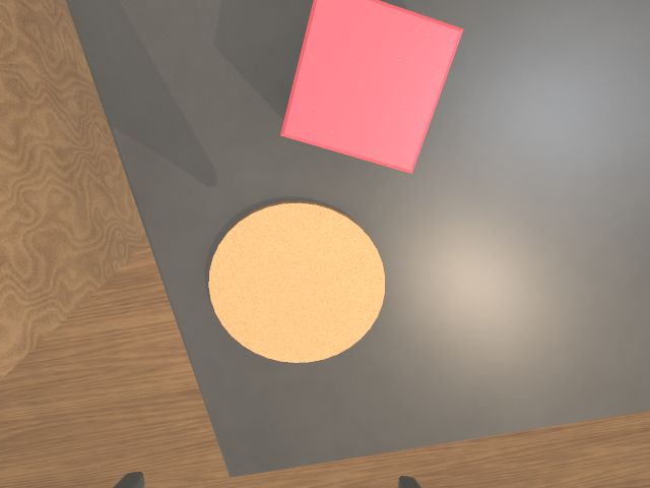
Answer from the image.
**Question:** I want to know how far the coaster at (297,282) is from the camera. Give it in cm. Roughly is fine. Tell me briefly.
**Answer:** Its depth is about 22 cm.

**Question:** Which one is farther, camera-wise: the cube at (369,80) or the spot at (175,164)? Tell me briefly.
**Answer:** The spot at (175,164) lies farther out.

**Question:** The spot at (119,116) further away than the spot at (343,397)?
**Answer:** no

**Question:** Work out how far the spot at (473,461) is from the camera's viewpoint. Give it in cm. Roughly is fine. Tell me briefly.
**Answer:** Looks like 124 cm.

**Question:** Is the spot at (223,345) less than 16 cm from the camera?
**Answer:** no

